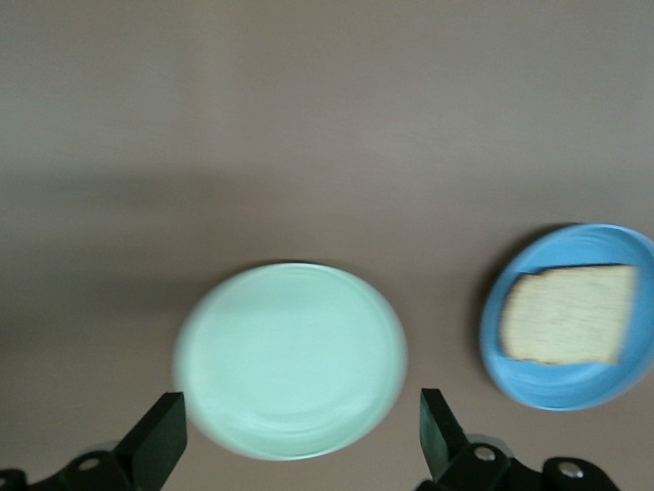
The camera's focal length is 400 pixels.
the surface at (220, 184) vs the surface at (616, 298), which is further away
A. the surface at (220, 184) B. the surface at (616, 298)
B

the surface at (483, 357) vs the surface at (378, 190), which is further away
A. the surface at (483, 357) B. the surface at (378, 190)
A

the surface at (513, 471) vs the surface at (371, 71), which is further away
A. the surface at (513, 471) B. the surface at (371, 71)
B

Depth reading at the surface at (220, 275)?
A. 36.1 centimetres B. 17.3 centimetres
A

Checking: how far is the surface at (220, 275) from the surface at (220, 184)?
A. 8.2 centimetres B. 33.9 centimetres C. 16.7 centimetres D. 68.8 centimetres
A

